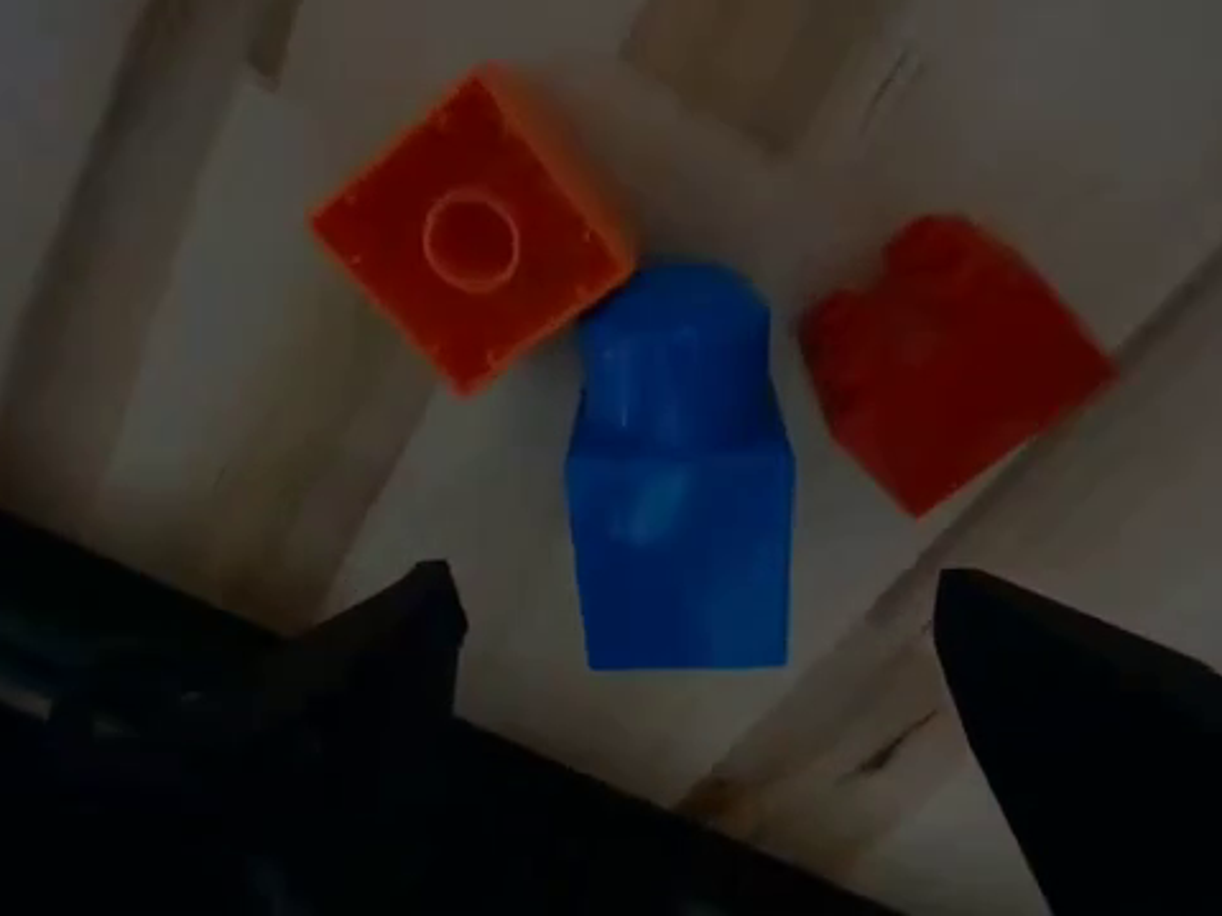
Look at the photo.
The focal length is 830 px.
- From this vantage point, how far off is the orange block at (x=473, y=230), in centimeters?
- 10.8 centimeters from the camera.
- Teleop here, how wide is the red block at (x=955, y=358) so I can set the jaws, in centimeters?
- Just about 3.2 centimeters.
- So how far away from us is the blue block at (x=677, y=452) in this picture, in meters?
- Depth: 0.110 meters.
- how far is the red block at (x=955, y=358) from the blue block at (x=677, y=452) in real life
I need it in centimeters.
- Just about 3.8 centimeters.
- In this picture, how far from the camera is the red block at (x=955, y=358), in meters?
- Approximately 0.106 meters.
